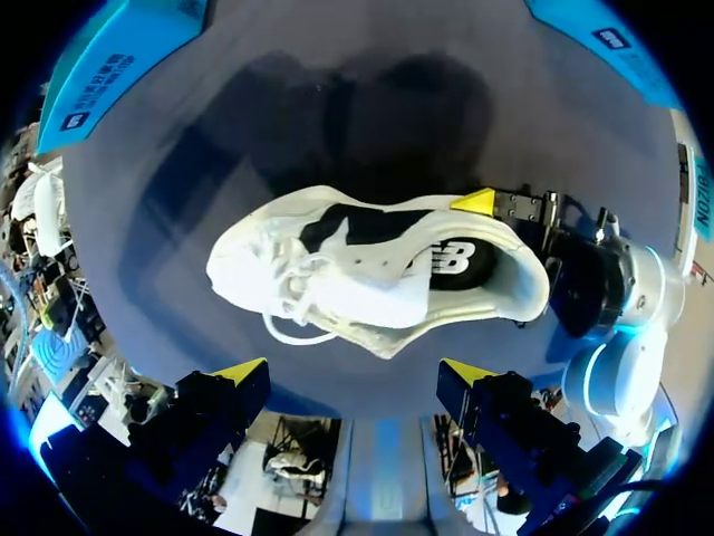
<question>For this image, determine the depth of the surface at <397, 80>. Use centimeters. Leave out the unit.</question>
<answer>15.8</answer>
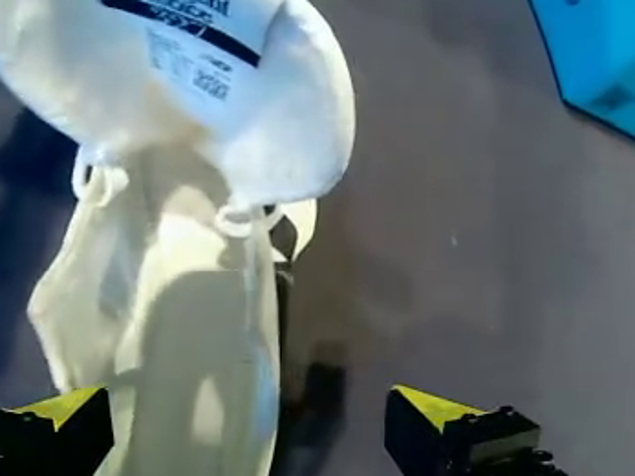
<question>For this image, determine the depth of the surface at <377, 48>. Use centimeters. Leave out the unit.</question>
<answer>24.9</answer>
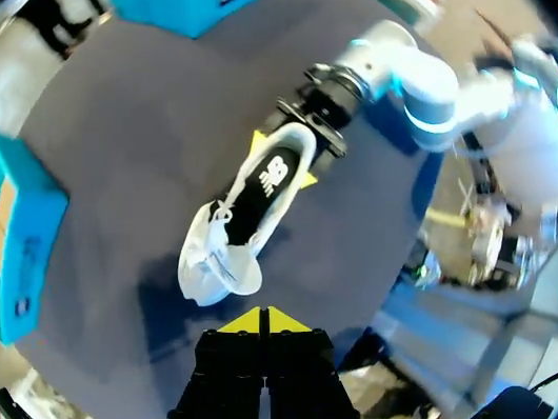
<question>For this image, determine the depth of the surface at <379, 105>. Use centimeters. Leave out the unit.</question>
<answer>42.8</answer>
